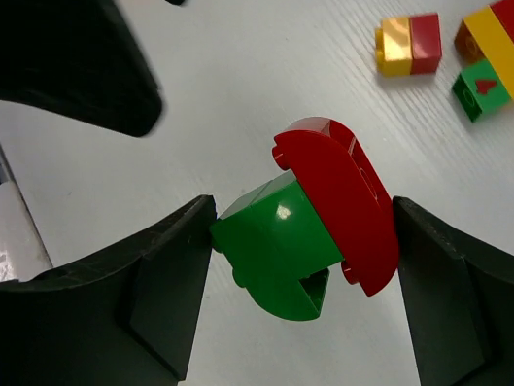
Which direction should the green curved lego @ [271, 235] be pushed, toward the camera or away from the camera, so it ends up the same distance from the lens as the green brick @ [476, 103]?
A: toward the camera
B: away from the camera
B

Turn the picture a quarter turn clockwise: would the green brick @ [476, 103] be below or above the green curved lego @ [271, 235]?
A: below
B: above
A

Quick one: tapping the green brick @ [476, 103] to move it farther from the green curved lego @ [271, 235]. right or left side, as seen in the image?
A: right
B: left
B

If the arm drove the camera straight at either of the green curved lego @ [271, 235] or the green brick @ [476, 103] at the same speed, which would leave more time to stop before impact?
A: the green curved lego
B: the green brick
B

